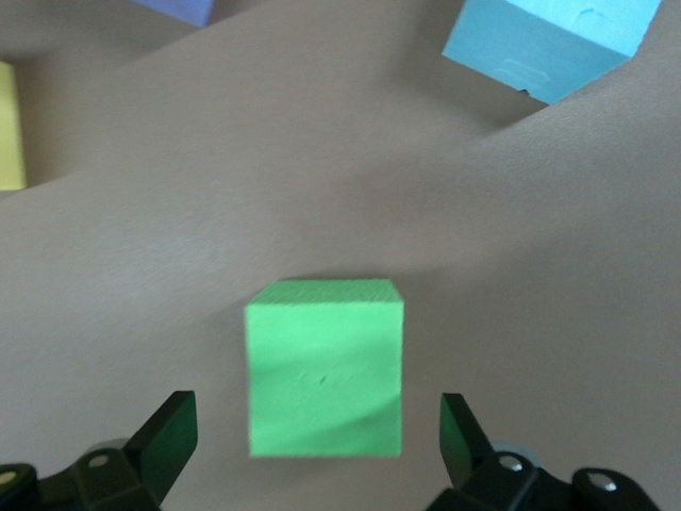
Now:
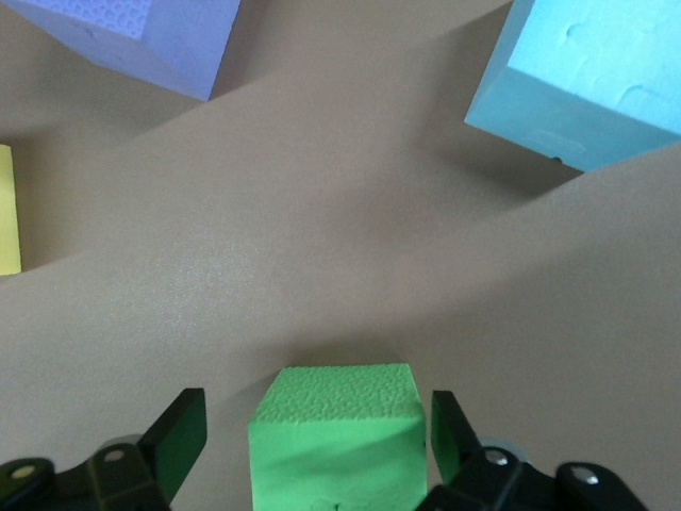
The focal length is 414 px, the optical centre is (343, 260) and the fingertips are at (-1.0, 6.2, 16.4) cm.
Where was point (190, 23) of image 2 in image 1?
out of view
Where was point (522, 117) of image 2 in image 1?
[493, 45]
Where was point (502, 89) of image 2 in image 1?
[475, 15]
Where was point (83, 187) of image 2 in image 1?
[83, 108]
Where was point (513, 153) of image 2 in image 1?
[485, 87]
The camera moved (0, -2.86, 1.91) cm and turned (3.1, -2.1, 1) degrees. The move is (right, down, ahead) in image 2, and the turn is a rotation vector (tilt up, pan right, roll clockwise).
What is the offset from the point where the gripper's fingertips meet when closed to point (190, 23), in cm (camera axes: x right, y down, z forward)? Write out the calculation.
In image 1: out of view, so can't triangulate
Estimated depth ≈ 15.9 cm
Right of the camera = (x − centre x) × depth ÷ focal length = (190 − 343) × 15.9 ÷ 414 = -5.9 cm
Down from the camera = (y − centre y) × depth ÷ focal length = (23 − 260) × 15.9 ÷ 414 = -9.1 cm
Offset = (right, down, depth) − fingertips = (-5.9, -9.1, 15.9) − (-1.0, 6.2, 16.4) = (-4.9, -15.3, -0.5) cm
Would closing now pinch that exact spot? no
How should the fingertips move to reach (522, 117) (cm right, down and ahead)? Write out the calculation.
In image 1: (493, 45)
Lens distortion: small
With the camera's turn undone = (493, 45) rotated by (-3.1, 2.1, -1) degrees = (503, 67)
Disparity in y = 67 − 117 = -50 px
Pixels from centre = 67 − 260 = -193 px
Depth = (focal length × move down − pixels from centre × move ahead) ÷ disparity = (414 × (-2.86) − (-193) × 1.91) ÷ (-50) = (-1184.04 − (-368.63)) ÷ (-50) = -815.41 ÷ (-50) = 16.3 cm
Right of the camera = (x − centre x) × depth ÷ focal length = (522 − 343) × 16.3 ÷ 414 = 7.0 cm
Down from the camera = (y − centre y) × depth ÷ focal length = (117 − 260) × 16.3 ÷ 414 = -5.6 cm
Offset = (right, down, depth) − fingertips = (7.0, -5.6, 16.3) − (-1.0, 6.2, 16.4) = (8.0, -11.8, -0.1) cm
Would closing now pinch that exact spot? no
